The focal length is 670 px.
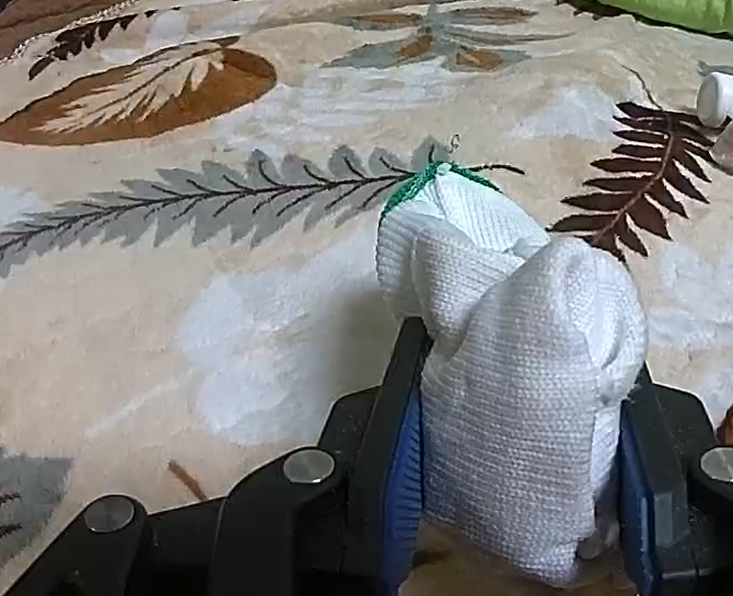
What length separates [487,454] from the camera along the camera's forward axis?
0.310ft

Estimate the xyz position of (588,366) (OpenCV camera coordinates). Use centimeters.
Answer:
(3.0, 1.0, 9.1)

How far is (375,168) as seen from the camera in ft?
0.941

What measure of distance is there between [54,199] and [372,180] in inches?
5.74

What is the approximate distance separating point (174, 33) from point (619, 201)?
0.970 feet

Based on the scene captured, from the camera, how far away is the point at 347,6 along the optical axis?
0.434 metres

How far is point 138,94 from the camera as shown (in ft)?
1.142

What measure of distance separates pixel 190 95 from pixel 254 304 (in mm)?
165

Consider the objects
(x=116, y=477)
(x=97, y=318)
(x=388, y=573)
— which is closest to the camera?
(x=388, y=573)

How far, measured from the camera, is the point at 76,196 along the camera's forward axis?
0.282m

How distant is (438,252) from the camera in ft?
0.430

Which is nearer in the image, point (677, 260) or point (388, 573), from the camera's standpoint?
point (388, 573)

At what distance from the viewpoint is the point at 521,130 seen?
28.6cm

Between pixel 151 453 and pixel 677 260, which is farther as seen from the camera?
pixel 677 260

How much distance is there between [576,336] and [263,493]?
0.048 meters

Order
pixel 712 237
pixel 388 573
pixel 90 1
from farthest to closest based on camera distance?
pixel 90 1 > pixel 712 237 > pixel 388 573

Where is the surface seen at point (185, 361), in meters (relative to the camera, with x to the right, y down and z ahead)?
(-0.057, 0.021, 0.208)

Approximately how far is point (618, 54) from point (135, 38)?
30.7 centimetres

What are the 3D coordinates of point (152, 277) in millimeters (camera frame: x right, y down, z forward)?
(-79, -5, 241)

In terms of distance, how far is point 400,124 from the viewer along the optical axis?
31.3 cm

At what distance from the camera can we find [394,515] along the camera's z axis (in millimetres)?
84

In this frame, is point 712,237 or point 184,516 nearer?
point 184,516

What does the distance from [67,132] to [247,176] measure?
117 mm
